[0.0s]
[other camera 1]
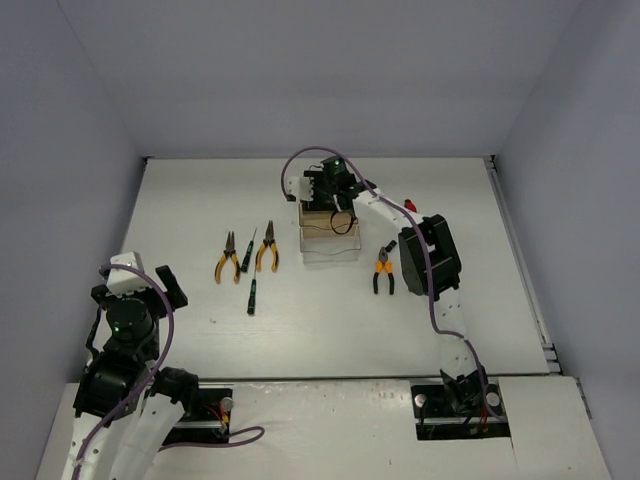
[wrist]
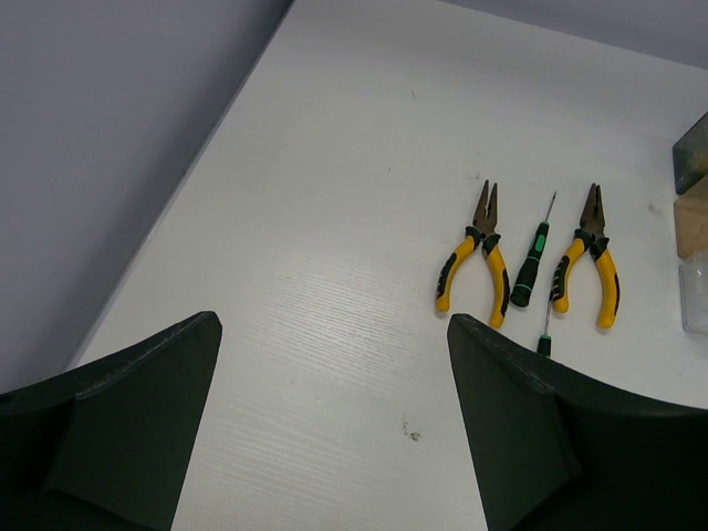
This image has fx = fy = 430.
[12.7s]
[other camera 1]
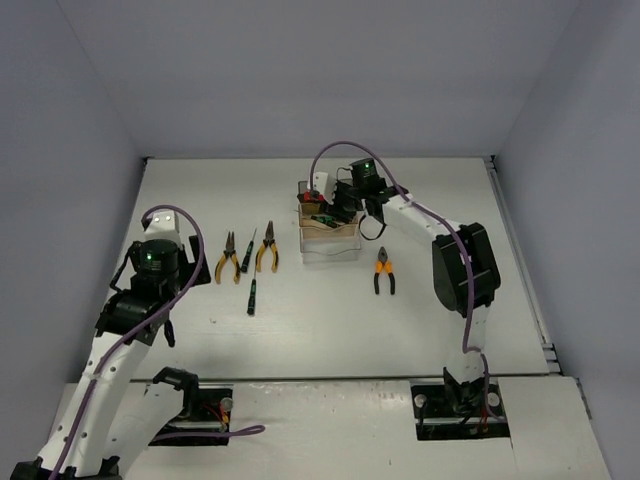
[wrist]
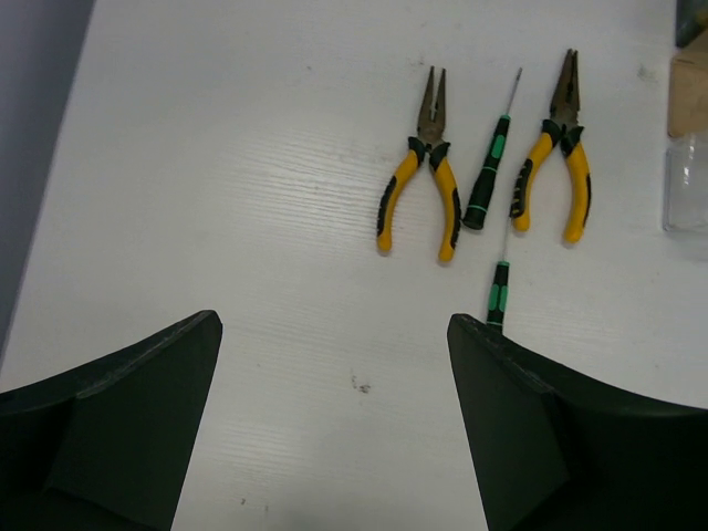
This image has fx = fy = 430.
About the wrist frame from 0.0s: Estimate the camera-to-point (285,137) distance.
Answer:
About 47.7 centimetres
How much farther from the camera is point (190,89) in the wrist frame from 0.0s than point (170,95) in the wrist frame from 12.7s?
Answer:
11.0 centimetres
